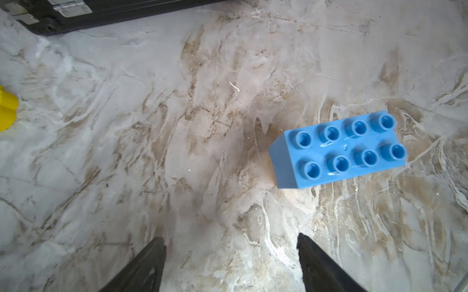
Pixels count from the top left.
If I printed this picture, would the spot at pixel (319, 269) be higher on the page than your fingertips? No.
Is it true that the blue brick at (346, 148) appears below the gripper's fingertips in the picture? No.
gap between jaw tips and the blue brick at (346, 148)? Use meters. 0.084 meters.
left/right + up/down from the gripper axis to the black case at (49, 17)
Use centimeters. Left by 20.8 centimeters, up by 13.2 centimeters.
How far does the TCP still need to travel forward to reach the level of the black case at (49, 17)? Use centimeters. 17.1 centimeters.
